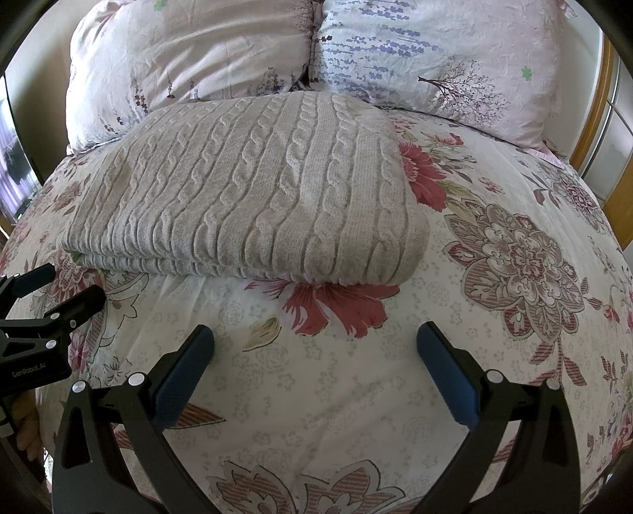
Query: whether the point at (390, 124) is farther from the viewer than the point at (265, 382)
(yes/no)
Result: yes
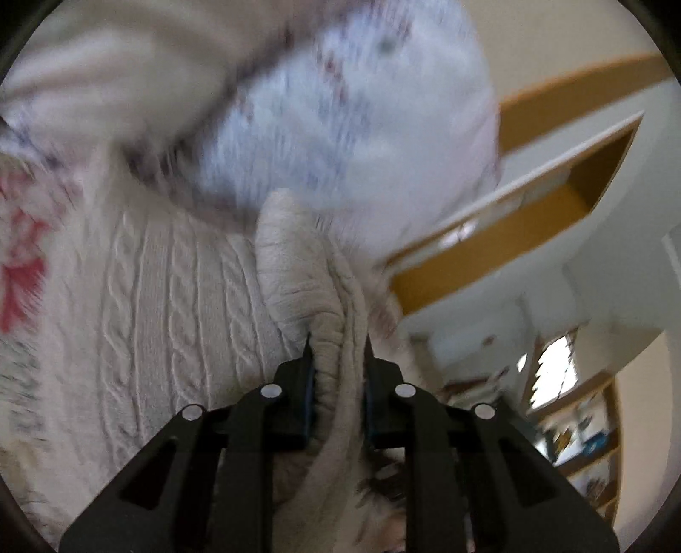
Query: whether the point at (557, 216) is farther from the viewer than the point at (486, 338)
(yes/no)
Result: no
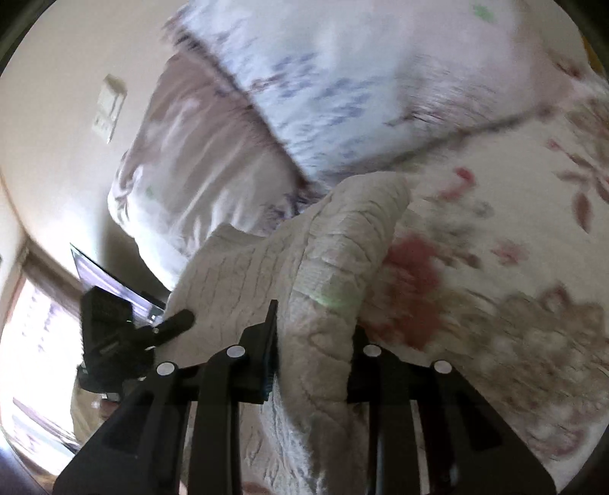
Query: whether the point at (194, 236) is farther from the viewer than the point at (475, 200)
(yes/no)
Result: yes
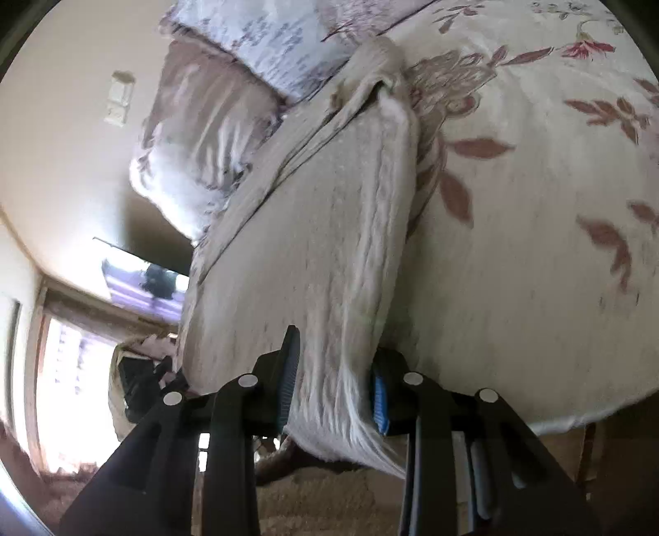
Query: whether the point at (495, 89) is farther from the viewer than the point at (499, 344)
(yes/no)
Result: yes
